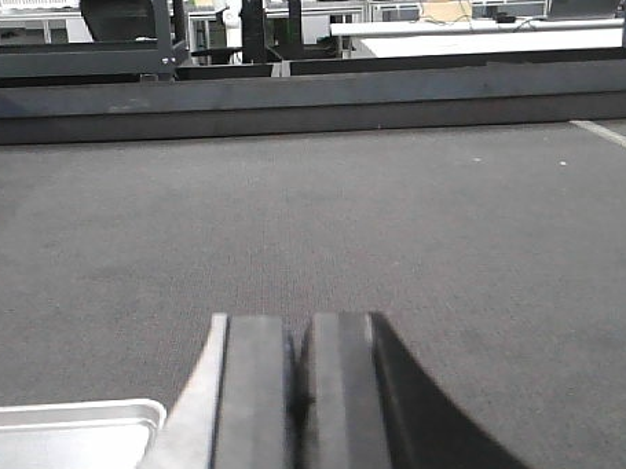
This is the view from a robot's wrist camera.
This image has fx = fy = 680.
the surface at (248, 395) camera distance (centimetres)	9.0
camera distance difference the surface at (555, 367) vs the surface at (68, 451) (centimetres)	6.3
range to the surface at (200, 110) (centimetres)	95.4
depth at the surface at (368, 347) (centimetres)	10.0
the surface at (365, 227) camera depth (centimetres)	63.5
